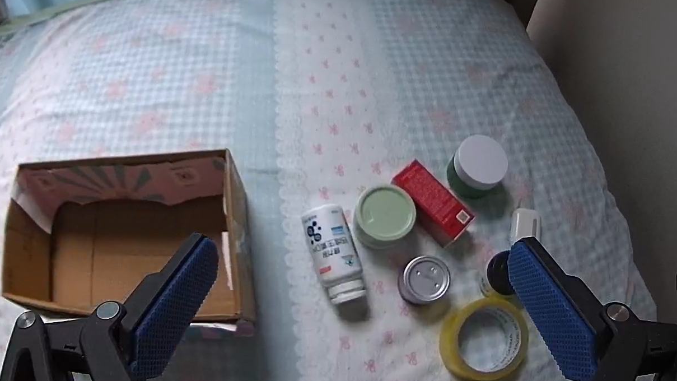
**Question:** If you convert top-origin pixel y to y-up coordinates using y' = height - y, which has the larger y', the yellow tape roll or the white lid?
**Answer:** the white lid

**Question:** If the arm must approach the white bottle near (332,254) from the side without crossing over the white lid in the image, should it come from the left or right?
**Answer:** left

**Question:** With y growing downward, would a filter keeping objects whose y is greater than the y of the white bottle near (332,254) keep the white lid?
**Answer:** no

